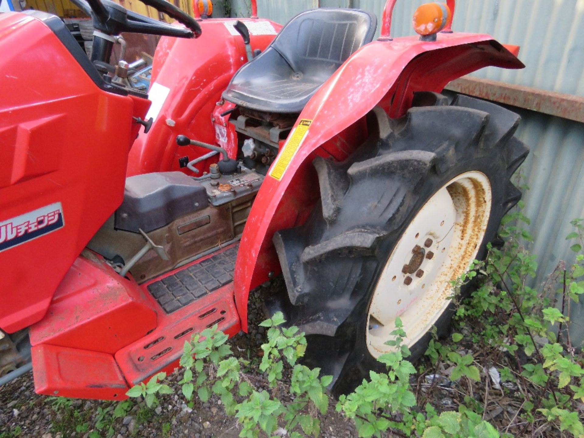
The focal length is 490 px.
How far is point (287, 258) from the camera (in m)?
1.145
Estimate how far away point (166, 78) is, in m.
1.707
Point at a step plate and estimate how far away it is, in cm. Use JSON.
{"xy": [195, 280], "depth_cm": 137.7}
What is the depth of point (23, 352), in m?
1.093
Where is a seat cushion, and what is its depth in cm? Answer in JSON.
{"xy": [300, 59], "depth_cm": 176.3}
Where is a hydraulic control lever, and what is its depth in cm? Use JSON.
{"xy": [222, 164], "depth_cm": 160.0}
